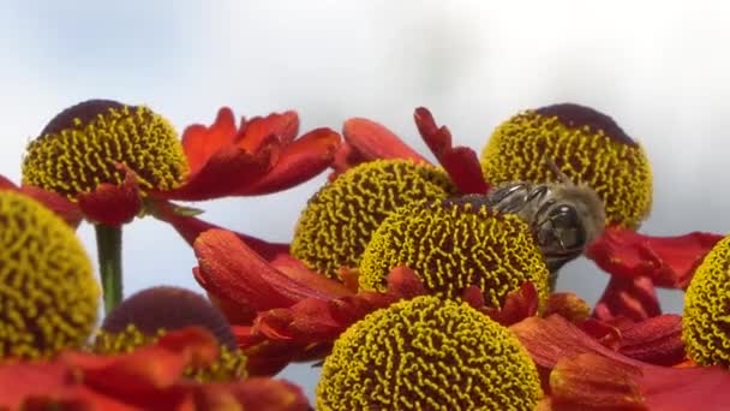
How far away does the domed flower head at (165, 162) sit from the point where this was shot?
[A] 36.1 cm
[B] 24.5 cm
B
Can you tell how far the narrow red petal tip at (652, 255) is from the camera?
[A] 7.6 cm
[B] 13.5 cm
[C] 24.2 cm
C
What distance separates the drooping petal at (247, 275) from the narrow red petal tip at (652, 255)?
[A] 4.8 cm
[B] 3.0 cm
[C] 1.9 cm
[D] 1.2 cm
A
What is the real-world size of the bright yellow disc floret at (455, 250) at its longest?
1.5 cm
